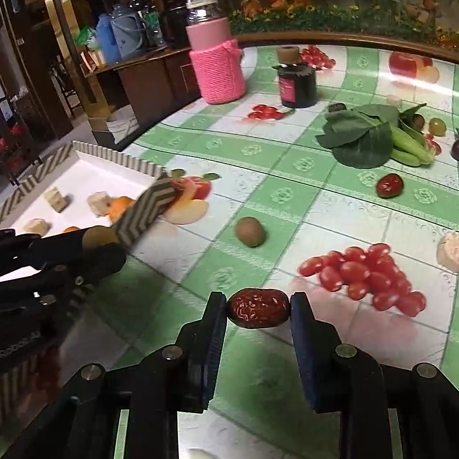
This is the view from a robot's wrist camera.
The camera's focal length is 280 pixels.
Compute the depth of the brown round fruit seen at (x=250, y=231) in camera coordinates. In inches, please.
roughly 8.1 inches

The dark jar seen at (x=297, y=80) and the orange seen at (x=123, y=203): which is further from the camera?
the dark jar

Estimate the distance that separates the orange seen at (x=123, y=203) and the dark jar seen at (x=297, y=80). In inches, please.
roughly 10.9 inches

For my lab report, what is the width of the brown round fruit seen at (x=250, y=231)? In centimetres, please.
roughly 2.1 centimetres

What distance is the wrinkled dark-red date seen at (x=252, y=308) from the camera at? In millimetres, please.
roughly 114 millimetres

